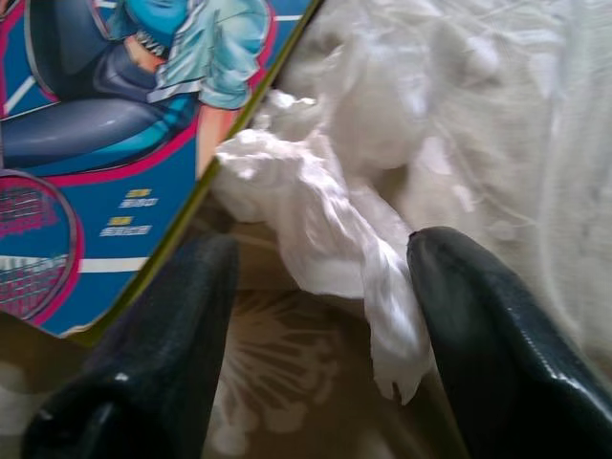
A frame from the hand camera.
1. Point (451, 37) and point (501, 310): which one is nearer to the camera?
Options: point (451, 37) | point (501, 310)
point (501, 310)
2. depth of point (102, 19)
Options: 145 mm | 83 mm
145 mm
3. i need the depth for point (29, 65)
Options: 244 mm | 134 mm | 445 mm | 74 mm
134 mm
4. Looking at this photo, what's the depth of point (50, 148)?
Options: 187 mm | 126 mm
126 mm
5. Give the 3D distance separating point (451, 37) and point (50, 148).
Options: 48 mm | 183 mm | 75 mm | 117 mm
183 mm
